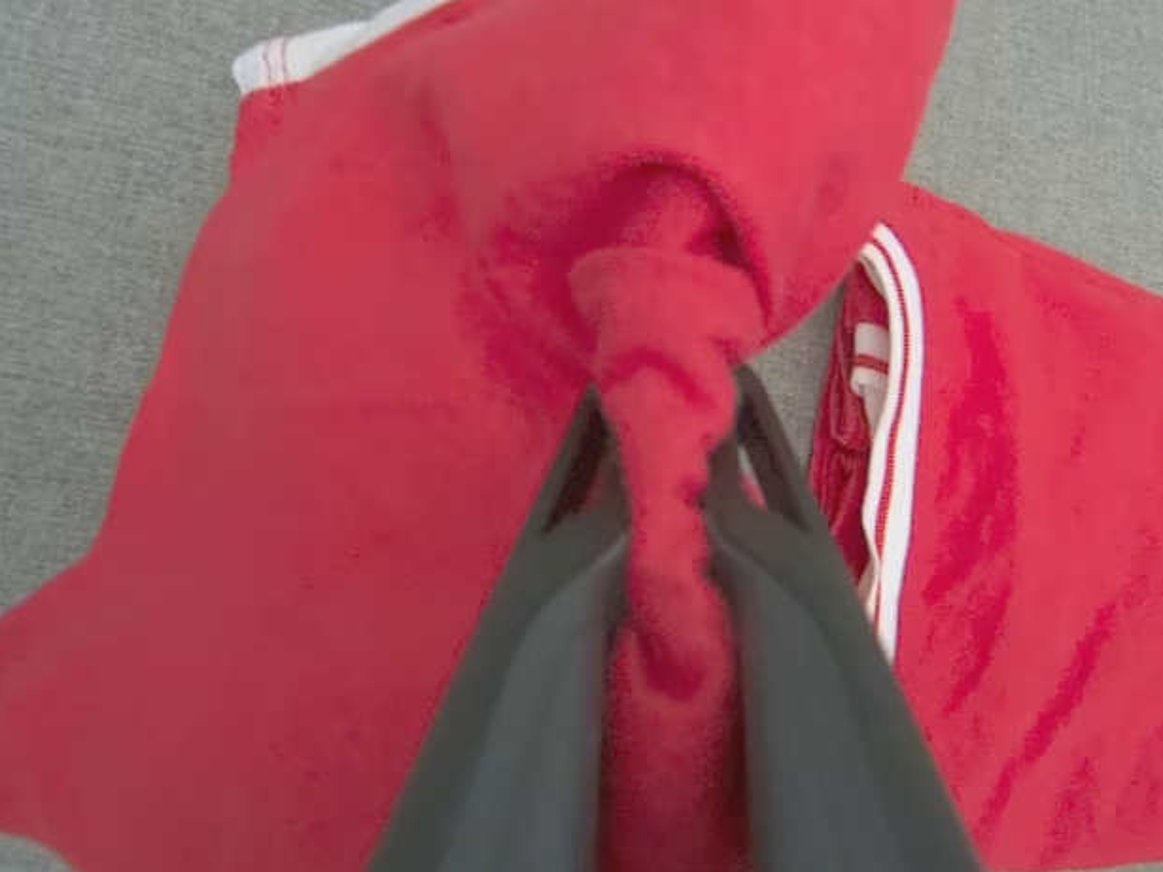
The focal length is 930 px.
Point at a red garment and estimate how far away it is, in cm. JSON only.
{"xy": [1080, 466], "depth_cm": 25.9}
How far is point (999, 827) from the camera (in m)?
0.240
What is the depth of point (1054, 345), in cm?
26.5
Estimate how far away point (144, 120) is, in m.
0.212
